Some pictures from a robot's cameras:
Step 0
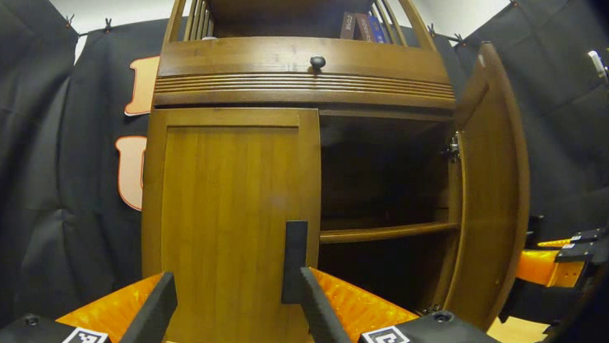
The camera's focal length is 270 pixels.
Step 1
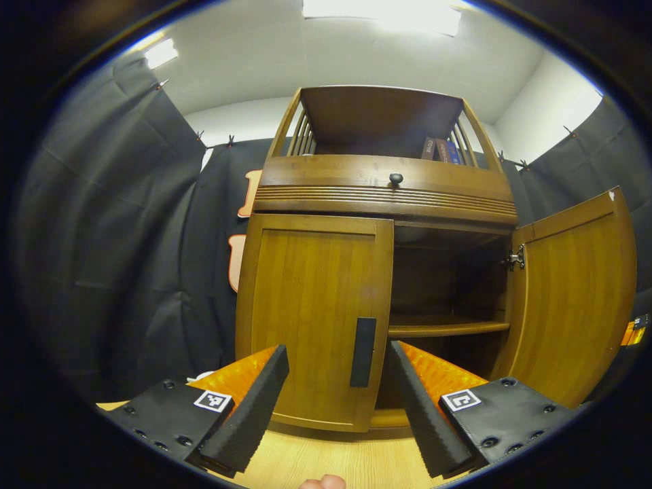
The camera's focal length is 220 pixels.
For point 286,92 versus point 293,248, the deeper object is point 286,92.
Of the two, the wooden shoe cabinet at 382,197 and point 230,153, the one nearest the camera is the wooden shoe cabinet at 382,197.
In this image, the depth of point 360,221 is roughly 0.40 meters.
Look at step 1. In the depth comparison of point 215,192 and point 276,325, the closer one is point 276,325.
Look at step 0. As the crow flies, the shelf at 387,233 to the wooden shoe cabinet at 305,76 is 0.33 meters.
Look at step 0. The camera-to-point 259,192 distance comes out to 0.41 meters.
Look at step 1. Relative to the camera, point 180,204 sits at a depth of 1.00 meters.
